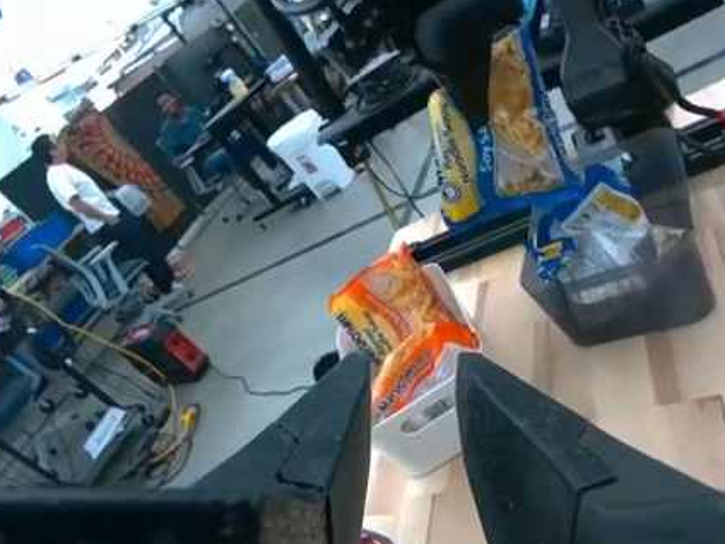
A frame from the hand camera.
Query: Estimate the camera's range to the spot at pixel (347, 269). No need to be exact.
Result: About 313 centimeters
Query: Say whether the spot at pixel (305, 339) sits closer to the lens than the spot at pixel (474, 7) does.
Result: No
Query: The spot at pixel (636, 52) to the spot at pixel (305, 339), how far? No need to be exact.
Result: About 242 centimeters
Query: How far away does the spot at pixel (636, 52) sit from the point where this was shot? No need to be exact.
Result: About 52 centimeters
